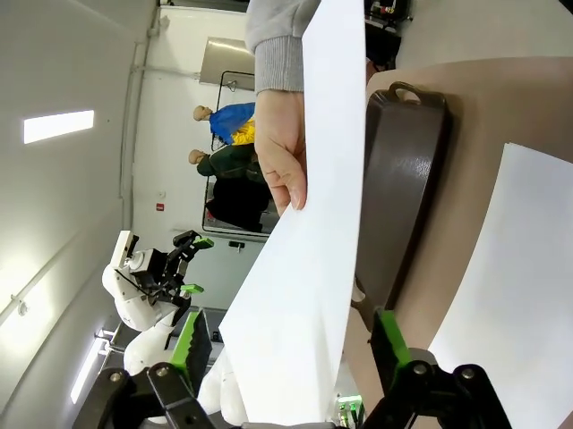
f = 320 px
Operator: What distance separates the spot at x=29, y=177 from the camera?
Robot: ~2.0 meters
Operator: Which is nearest the camera out of the spot at x=477, y=340 and the spot at x=137, y=138?
Robot: The spot at x=477, y=340
Operator: Please report the distance between the lens and the spot at x=194, y=180.
Robot: ~4.3 meters
Operator: Compared with the spot at x=109, y=246, is the spot at x=363, y=315 closer to the camera?
Robot: Yes
Operator: Find the distance between the spot at x=72, y=300 and the camera.
Robot: ~2.8 meters
